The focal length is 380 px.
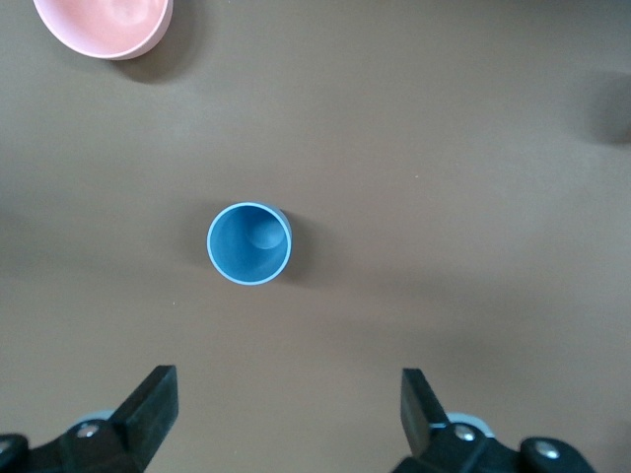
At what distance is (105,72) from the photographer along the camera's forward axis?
0.433 m

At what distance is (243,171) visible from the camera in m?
0.451

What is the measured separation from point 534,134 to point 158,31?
427mm

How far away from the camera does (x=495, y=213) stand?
0.455 metres

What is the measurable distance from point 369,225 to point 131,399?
0.365 meters

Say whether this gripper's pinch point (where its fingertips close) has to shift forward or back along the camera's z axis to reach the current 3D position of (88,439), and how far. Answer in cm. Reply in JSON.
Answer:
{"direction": "back", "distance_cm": 6.4}

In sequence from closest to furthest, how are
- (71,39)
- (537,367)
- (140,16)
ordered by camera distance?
1. (71,39)
2. (140,16)
3. (537,367)

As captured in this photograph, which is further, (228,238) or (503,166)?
(503,166)

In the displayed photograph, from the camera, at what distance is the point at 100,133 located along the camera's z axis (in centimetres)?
44.5

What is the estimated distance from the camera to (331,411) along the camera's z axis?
505 millimetres

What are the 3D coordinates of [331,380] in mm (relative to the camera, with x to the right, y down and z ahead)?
(18, 186, 497)

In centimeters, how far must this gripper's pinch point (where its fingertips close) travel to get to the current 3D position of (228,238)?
26.8

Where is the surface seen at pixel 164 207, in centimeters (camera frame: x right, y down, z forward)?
(-18.6, -3.7, 46.0)

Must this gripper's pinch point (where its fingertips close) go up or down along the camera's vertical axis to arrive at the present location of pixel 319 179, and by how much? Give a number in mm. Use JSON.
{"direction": "up", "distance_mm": 128}

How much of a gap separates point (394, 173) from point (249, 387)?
1.084 feet

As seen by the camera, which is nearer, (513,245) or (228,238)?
(228,238)

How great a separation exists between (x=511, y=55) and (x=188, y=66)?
0.363 m

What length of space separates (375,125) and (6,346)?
1.801 feet

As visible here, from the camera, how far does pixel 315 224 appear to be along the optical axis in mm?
460

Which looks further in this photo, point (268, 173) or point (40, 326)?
point (40, 326)

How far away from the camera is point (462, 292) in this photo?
472mm

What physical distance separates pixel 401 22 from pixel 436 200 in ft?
0.666

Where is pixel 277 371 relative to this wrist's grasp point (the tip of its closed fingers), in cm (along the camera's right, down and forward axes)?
(-4.2, 11.3, 33.2)

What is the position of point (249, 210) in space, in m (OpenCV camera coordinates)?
(-0.078, -0.032, 0.441)

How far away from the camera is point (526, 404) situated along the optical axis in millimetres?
498

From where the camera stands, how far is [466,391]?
0.496 metres

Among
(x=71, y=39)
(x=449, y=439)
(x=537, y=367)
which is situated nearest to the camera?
(x=449, y=439)
